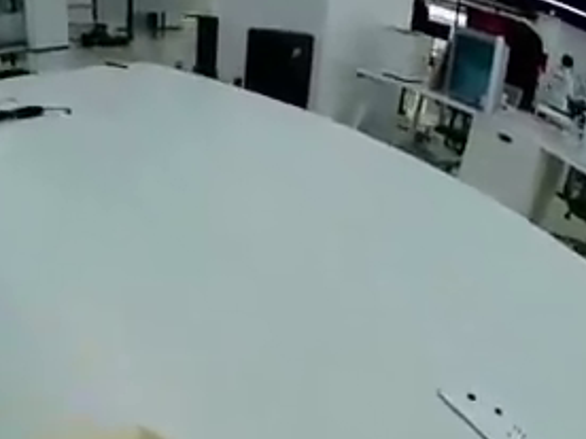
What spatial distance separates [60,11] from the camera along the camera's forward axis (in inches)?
222.21

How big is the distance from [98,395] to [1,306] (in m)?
0.154

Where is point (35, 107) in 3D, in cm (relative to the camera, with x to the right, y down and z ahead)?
(-59.9, -29.7, 93.8)

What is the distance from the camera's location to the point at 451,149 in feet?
11.383

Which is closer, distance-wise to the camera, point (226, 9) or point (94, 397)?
point (94, 397)

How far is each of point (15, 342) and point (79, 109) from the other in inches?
32.64

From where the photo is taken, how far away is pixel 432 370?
416mm

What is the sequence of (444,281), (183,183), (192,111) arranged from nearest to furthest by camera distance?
1. (444,281)
2. (183,183)
3. (192,111)

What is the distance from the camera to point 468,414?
0.370 meters

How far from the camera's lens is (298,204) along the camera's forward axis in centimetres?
67.7

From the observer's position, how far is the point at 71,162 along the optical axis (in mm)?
697

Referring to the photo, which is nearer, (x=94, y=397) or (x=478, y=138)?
(x=94, y=397)

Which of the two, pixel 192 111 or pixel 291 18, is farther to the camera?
pixel 291 18

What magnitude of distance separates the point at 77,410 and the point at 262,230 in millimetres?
351

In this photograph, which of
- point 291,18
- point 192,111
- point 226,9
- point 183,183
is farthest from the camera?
point 226,9

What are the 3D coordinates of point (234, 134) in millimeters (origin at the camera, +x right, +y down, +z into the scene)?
(-117, -181, 941)

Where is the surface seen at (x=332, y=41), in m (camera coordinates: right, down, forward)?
(0.311, -1.123, 2.713)

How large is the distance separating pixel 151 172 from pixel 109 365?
0.421m

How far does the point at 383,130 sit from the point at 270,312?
10.375 feet

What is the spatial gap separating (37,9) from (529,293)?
702.2cm

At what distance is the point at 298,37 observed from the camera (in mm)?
2655

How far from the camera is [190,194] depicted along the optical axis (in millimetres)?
650

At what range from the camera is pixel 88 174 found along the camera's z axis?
0.656 meters
